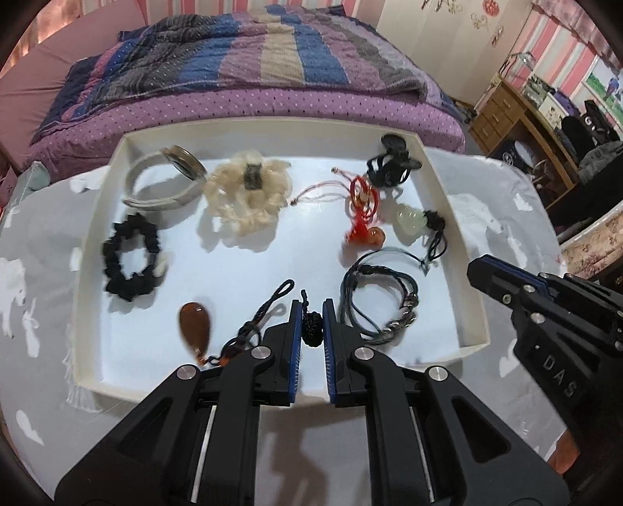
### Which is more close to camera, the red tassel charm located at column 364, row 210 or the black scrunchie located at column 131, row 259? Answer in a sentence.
The black scrunchie sits closer.

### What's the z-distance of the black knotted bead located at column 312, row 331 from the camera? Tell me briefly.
Around 119 mm.

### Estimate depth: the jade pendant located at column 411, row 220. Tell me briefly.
Close to 215 mm.

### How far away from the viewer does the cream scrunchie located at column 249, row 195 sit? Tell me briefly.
Roughly 192 mm from the viewpoint.

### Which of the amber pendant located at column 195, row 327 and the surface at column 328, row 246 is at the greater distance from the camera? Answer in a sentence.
The surface at column 328, row 246 is deeper.

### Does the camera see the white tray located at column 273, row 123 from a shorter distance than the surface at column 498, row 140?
Yes.

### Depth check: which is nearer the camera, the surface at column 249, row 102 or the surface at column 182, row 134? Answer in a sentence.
The surface at column 182, row 134 is closer.

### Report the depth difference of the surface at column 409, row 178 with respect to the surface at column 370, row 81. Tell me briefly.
-499 mm, approximately.

